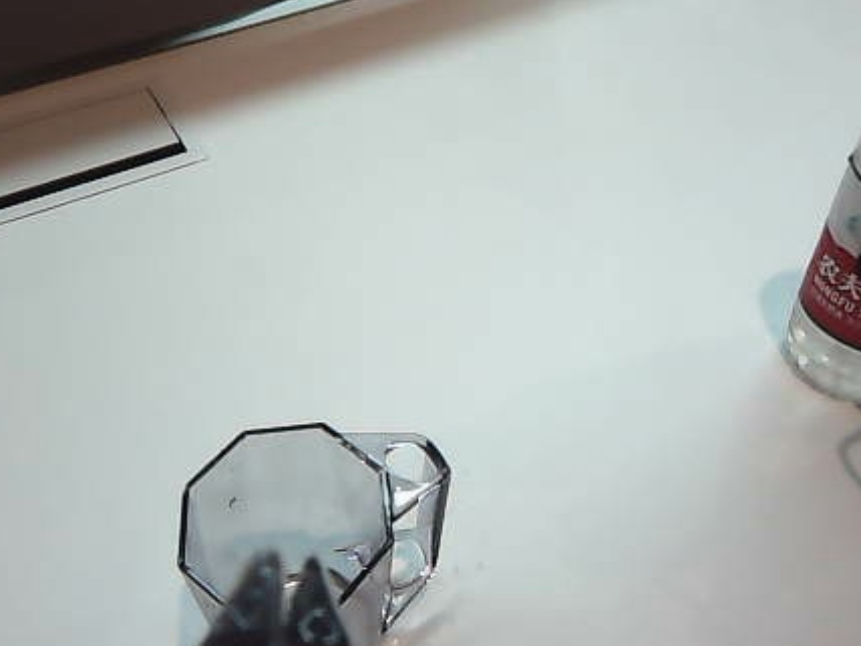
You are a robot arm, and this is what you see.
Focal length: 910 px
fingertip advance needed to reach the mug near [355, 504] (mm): 215
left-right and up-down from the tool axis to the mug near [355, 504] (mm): 3 to the left, then 209 down
